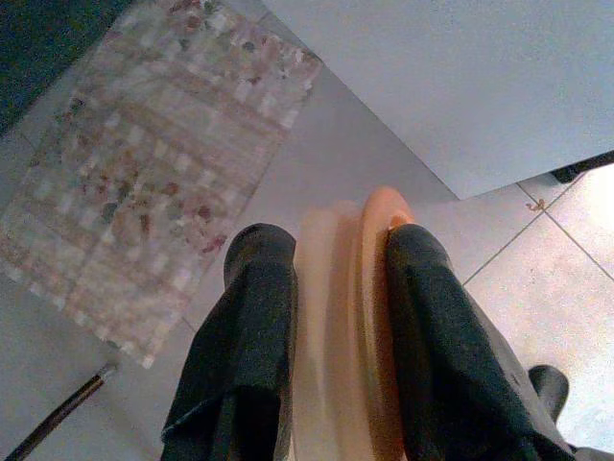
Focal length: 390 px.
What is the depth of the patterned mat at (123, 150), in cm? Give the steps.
Actual size ~ 40.9 cm
Edge pixels: (55, 111), (237, 215)
Apparent size = sqrt((237 - 55)**2 + (215 - 111)**2) = 210 px
Distance = focal length * actual size / apparent size = 390 * 40.9 / 210 = 76.0 cm
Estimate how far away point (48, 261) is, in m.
0.73
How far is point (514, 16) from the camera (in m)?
0.27
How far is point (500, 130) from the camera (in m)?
0.39
